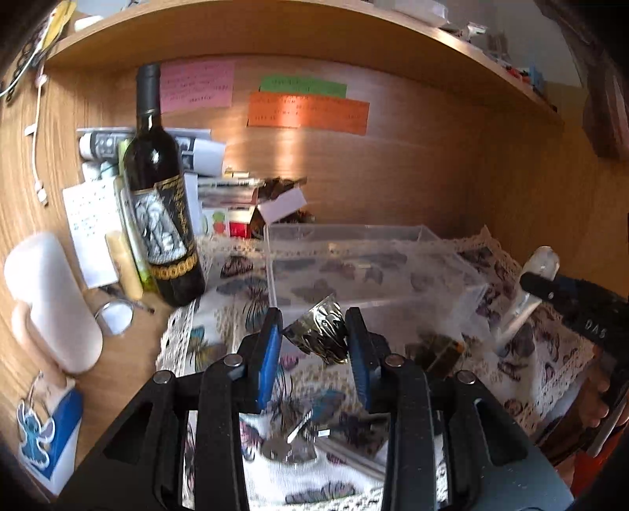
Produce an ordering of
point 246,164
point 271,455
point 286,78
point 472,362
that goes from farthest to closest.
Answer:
point 246,164 → point 286,78 → point 472,362 → point 271,455

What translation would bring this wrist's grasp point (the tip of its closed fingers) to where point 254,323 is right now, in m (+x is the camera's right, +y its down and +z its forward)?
(-0.068, 0.044, 0.130)

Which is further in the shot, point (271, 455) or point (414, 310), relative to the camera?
point (414, 310)

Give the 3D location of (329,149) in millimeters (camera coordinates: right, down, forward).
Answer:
(25, -184, 397)

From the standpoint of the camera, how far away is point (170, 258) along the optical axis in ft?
0.778

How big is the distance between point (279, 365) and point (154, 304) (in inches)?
7.70

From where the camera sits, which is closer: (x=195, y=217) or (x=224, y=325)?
(x=224, y=325)

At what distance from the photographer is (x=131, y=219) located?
0.763 ft

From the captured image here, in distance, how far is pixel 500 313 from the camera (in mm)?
298

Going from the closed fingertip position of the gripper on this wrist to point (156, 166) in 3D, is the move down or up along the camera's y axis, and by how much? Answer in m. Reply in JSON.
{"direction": "up", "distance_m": 0.121}

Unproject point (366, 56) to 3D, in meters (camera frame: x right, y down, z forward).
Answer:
(0.078, -0.299, 0.268)

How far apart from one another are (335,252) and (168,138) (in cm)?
30.1

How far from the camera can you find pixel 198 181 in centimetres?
28.8

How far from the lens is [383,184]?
1.477 ft

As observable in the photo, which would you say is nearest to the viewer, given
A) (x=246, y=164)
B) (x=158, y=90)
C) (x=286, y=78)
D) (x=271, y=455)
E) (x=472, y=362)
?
(x=271, y=455)

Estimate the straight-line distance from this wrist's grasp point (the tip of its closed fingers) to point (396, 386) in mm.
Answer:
72

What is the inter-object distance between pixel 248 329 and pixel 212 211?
0.519 feet

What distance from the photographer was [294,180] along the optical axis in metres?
0.407

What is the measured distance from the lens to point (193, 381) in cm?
6.6

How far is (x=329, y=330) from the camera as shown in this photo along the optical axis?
0.376 ft

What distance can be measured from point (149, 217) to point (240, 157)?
215 mm

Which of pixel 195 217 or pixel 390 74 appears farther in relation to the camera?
pixel 390 74

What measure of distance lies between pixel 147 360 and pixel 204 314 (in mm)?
92

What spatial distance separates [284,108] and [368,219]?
273 millimetres

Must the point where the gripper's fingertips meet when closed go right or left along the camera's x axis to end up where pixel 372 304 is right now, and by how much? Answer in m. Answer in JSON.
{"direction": "right", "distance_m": 0.050}

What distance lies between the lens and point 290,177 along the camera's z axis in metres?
0.412

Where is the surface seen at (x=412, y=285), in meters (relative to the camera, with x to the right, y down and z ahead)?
(0.150, 0.048, 0.349)
